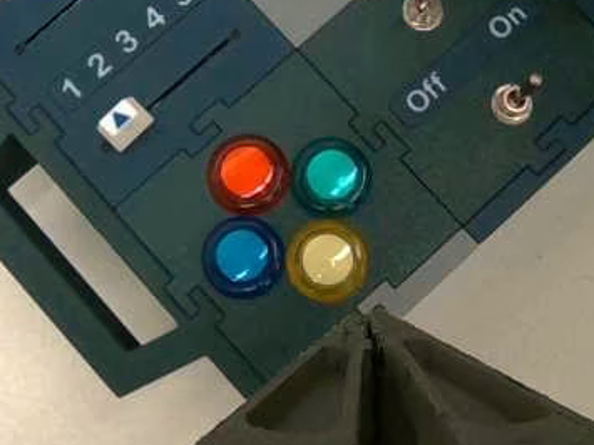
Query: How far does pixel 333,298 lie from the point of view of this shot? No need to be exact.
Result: 0.28 metres.
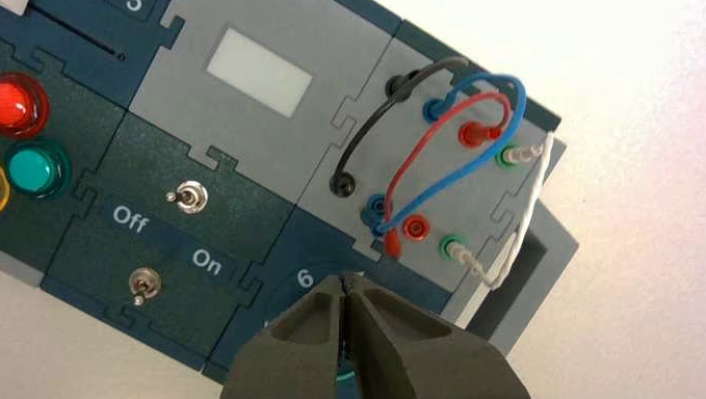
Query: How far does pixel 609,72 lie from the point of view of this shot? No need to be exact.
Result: 0.33 metres.
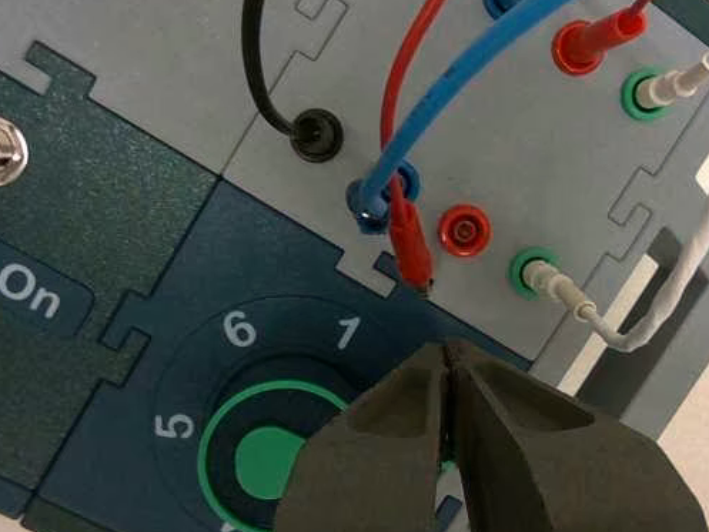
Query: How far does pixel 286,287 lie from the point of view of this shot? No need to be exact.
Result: 0.16 metres.
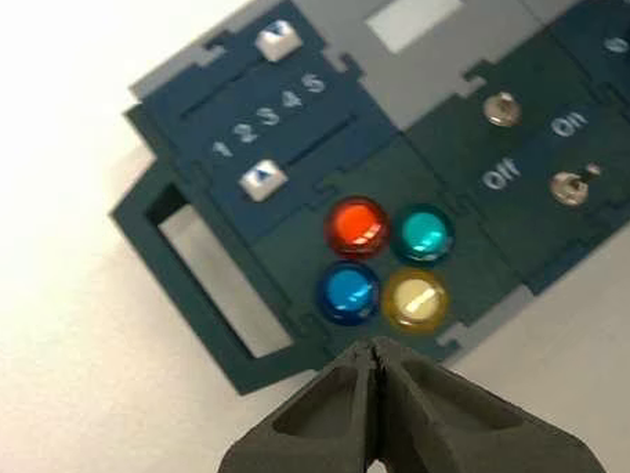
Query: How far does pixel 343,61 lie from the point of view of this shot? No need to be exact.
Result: 0.32 metres.
